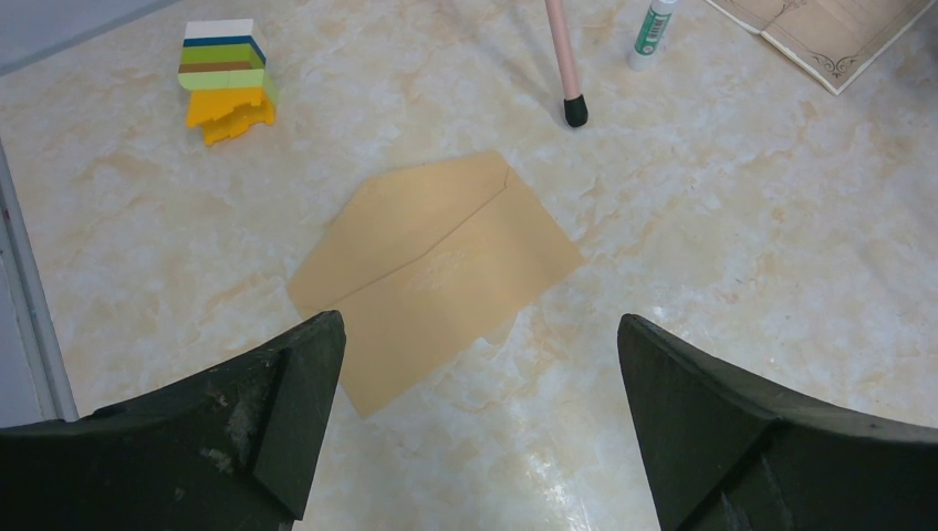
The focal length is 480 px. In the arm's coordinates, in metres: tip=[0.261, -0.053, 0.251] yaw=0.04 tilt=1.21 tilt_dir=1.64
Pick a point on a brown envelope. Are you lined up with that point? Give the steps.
Brown envelope: pixel (444, 249)
Spot straight below the gripper: (495, 390)
Error right in the image ≈ -0.041 m
Error up in the image ≈ 0.115 m
Image right, in the arm's axes = (cos(yaw), sin(yaw)) = (cos(0.04), sin(0.04)) = (0.999, 0.040)
Image up, in the arm's axes = (-sin(yaw), cos(yaw)) = (-0.040, 0.999)
Move = error right × image right + error up × image up = -0.041 × (0.999, 0.040) + 0.115 × (-0.040, 0.999) = (-0.046, 0.113) m
Target = tip + move = (0.261, -0.053) + (-0.046, 0.113) = (0.215, 0.060) m
Length of the move = √((-0.046)² + 0.113²) = 0.122 m
Lined up (within 0.02 m)? 0.122 ≥ 0.02, so no
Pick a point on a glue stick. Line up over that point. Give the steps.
Glue stick: pixel (646, 52)
Spot straight below the gripper: (495, 390)
Error right in the image ≈ 0.141 m
Error up in the image ≈ 0.293 m
Image right, in the arm's axes = (cos(yaw), sin(yaw)) = (cos(0.04), sin(0.04)) = (0.999, 0.040)
Image up, in the arm's axes = (-sin(yaw), cos(yaw)) = (-0.040, 0.999)
Move = error right × image right + error up × image up = 0.141 × (0.999, 0.040) + 0.293 × (-0.040, 0.999) = (0.129, 0.298) m
Target = tip + move = (0.261, -0.053) + (0.129, 0.298) = (0.390, 0.245) m
Length of the move = √(0.129² + 0.298²) = 0.325 m
Already lined up (within 0.02 m)? 0.325 ≥ 0.02, so no
